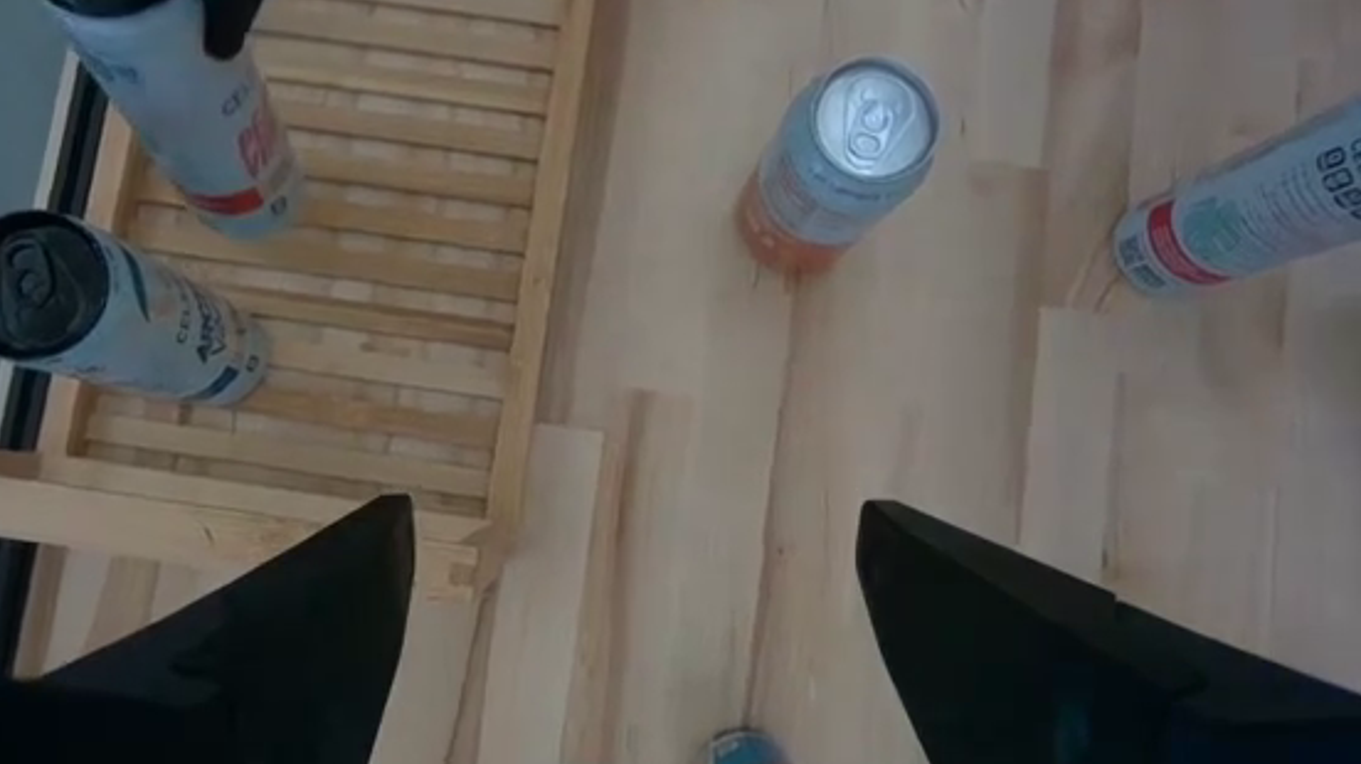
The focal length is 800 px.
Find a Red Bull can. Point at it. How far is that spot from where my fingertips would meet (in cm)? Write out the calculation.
Where the fingertips would meet: pixel (659, 544), depth ≈ 11.0 cm
Red Bull can: pixel (1273, 208), depth ≈ 34.6 cm
Forward = object depth - fingertip depth = 34.6 - 11.0 = 23.6 cm
Right of the fingertips ≈ 29.2 cm
Down from the fingertips ≈ -10.5 cm
Total distance = sqrt(forward^2 + right^2 + down^2) = sqrt(23.6^2 + 29.2^2 + (-10.5)^2) = 39.0 cm
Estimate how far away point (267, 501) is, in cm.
41.0
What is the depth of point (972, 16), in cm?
46.1
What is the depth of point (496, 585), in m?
0.423
